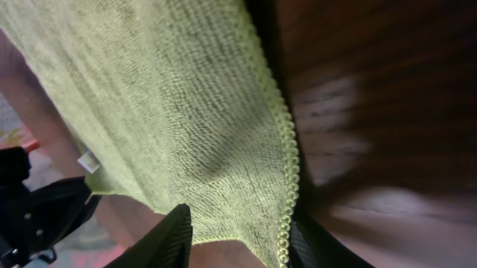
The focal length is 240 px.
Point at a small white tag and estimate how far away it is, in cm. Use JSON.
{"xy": [88, 161], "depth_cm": 25.8}
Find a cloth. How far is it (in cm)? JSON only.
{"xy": [150, 68], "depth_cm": 10.2}
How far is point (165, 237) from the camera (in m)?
0.066
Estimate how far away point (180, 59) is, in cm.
8.4
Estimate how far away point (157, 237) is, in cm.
6.6
